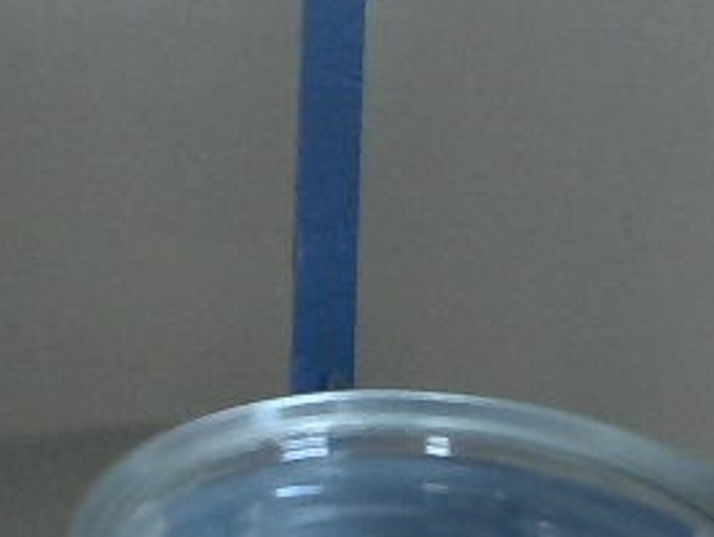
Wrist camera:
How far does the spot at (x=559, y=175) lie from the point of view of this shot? 195mm
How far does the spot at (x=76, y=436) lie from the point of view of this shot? 194mm
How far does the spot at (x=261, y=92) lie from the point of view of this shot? 190mm
